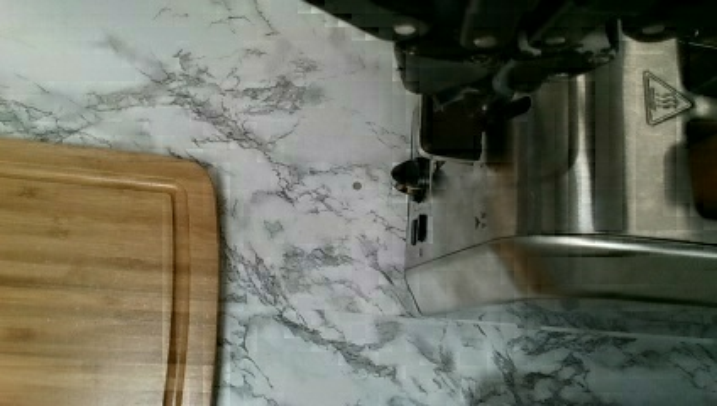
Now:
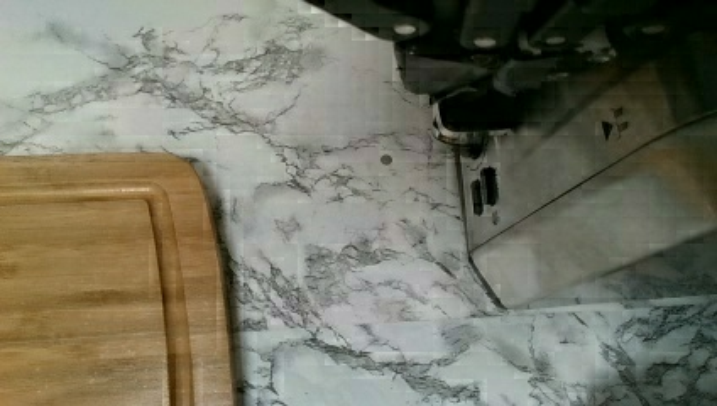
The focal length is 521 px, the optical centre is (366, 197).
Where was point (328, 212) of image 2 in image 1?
[306, 220]
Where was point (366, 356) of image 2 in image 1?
[317, 333]
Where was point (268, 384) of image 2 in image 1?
[241, 343]
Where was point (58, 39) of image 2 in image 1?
[114, 50]
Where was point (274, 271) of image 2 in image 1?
[258, 260]
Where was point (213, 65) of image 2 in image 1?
[234, 89]
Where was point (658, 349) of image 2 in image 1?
[537, 362]
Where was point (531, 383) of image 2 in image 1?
[436, 371]
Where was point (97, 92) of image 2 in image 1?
[140, 98]
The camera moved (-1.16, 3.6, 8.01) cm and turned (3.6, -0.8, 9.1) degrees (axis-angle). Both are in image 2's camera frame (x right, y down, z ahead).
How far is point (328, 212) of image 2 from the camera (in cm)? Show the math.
Same point in image 1: (306, 220)
Lens distortion: small
With the camera's turn undone = (306, 220) rotated by (-3.6, 0.8, -9.1) degrees = (320, 261)
Shift in y = 261 - 212 = 49 px
Pixels from centre = 261 - 197 = 64 px
Depth = (focal length * move down - pixels from centre * move ahead) / shift = (521 * 3.6 - 64 * 8.01) / 49 = (1875.6 - 512.64) / 49 = 1362.96 / 49 = 27.8 cm
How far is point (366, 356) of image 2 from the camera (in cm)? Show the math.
Same point in image 1: (317, 333)
Lens distortion: small
With the camera's turn undone = (317, 333) rotated by (-3.6, 0.8, -9.1) degrees = (349, 374)
Shift in y = 374 - 356 = 18 px
Pixels from centre = 374 - 197 = 177 px
Depth = (focal length * move down - pixels from centre * move ahead) / shift = (521 * 3.6 - 177 * 8.01) / 18 = (1875.6 - 1417.77) / 18 = 457.83 / 18 = 25.4 cm
